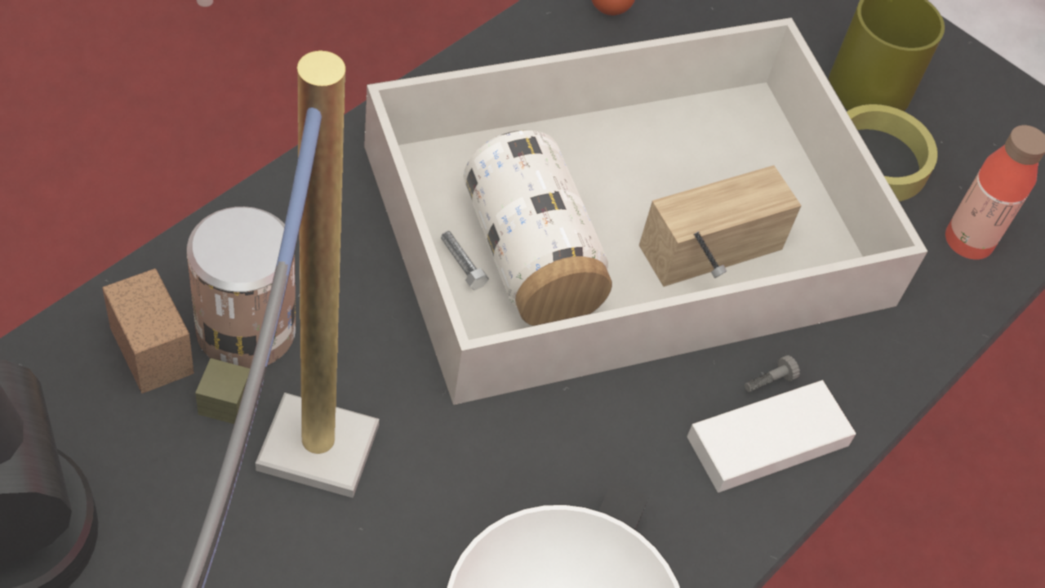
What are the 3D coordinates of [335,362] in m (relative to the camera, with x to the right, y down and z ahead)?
(-0.122, 0.045, 0.961)

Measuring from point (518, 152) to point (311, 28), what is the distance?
1.513m

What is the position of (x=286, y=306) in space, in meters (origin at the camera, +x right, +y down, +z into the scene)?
(-0.170, 0.009, 1.056)

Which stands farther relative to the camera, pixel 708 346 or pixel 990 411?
pixel 990 411

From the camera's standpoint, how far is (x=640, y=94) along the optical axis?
1.284 m

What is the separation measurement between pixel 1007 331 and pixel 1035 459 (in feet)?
0.763

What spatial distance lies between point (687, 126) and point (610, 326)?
28.1 centimetres

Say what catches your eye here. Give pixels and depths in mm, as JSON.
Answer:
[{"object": "box", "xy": [770, 435], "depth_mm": 1092}, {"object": "cube", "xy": [221, 390], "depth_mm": 1047}]

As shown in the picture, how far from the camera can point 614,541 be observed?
1.004 meters

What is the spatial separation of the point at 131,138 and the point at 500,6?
0.708m

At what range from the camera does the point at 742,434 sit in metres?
1.090

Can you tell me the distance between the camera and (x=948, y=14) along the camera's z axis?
2.433 meters

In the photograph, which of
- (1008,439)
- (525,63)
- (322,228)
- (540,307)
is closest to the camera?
(322,228)

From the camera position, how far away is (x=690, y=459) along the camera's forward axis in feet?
3.594

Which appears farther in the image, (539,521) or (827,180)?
(827,180)

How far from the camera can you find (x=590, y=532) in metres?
1.007

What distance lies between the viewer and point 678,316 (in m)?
1.099

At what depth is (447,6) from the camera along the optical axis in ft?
8.650
